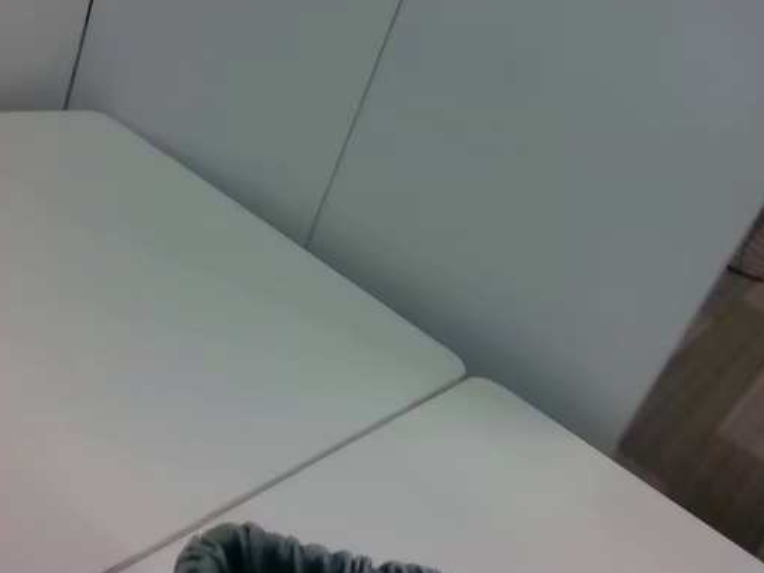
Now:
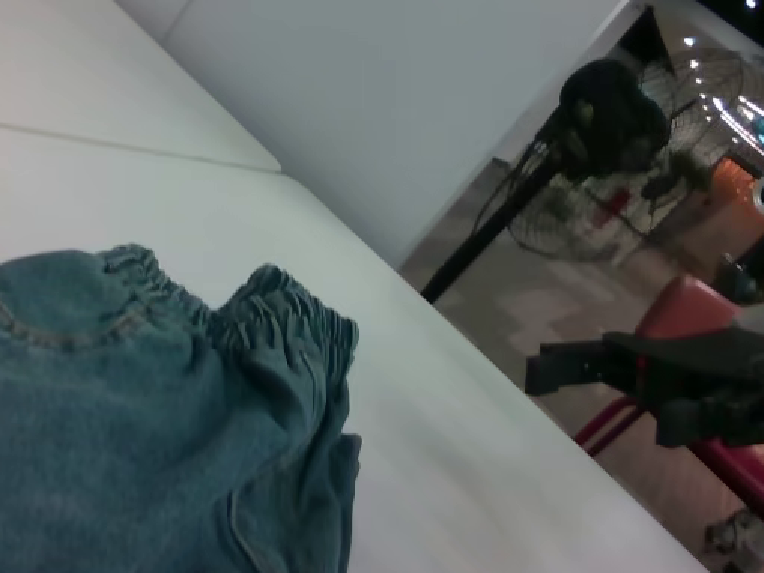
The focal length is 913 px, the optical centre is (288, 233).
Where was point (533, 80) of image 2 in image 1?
[730, 226]
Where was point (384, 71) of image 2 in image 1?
[552, 240]
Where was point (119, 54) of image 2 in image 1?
[274, 303]
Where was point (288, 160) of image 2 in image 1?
[471, 345]
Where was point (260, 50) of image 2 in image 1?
[413, 236]
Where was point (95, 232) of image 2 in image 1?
out of view
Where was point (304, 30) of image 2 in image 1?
[454, 210]
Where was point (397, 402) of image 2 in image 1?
out of view
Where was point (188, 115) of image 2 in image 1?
[357, 353]
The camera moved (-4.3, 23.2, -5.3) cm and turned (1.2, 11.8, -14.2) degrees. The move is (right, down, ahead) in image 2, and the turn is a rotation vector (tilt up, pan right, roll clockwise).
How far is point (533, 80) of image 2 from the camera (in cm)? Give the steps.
Match in image 1: (730, 226)
Lens distortion: small
With the camera's turn undone = (730, 226) rotated by (-1.2, -11.8, 14.2) degrees = (505, 324)
Shift in y = 324 - 80 = 244 px
Pixels from centre = 324 - 233 = 91 px
Depth = (focal length · move down - pixels from centre · move ahead) / shift = (913 · 23.2 - 91 · (-5.3)) / 244 = (21181.6 - (-482.3)) / 244 = 21663.9 / 244 = 88.8 cm
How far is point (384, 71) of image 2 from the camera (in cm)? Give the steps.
Match in image 1: (552, 240)
Lens distortion: small
With the camera's turn undone = (552, 240) rotated by (-1.2, -11.8, 14.2) degrees = (347, 298)
Shift in y = 298 - 71 = 227 px
Pixels from centre = 298 - 233 = 65 px
Depth = (focal length · move down - pixels from centre · move ahead) / shift = (913 · 23.2 - 65 · (-5.3)) / 227 = (21181.6 - (-344.5)) / 227 = 21526.1 / 227 = 94.8 cm
